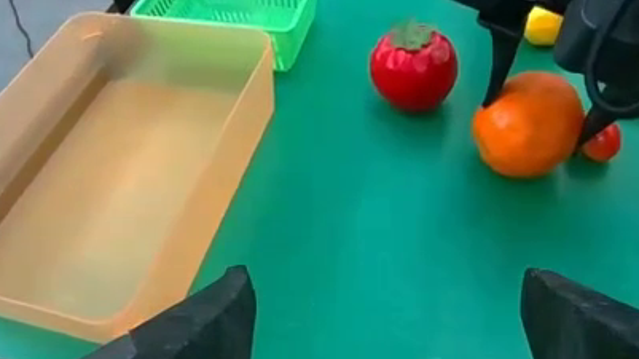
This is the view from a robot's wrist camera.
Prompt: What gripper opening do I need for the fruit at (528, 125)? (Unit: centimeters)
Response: 7.7

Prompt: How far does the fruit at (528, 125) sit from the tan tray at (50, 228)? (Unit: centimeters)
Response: 35.7

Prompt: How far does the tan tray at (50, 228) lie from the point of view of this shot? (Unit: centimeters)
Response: 38.8

